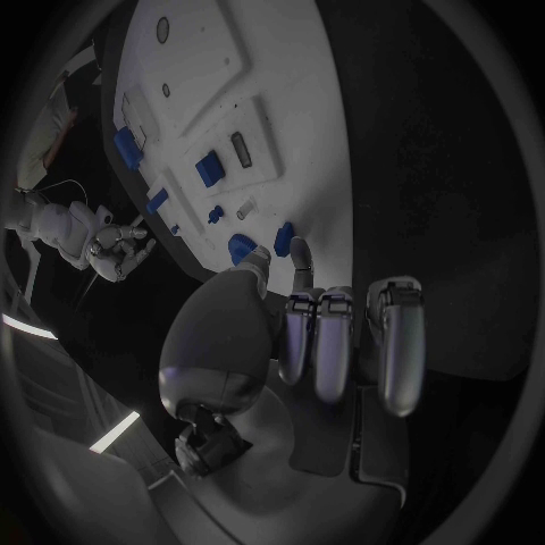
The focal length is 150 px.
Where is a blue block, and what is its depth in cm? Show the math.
Position in the image: (210, 169)
Endpoints: (204, 158), (216, 181)
Size in the image = √((216 - 204)² + (181 - 158)²) = 26 px
True size ≈ 2.1 cm
Depth = focal length · true size / size in the image = 150 · 2.1 / 26 = 12.1 cm
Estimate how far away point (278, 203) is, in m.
0.14
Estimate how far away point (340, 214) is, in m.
0.11
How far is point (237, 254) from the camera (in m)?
0.21
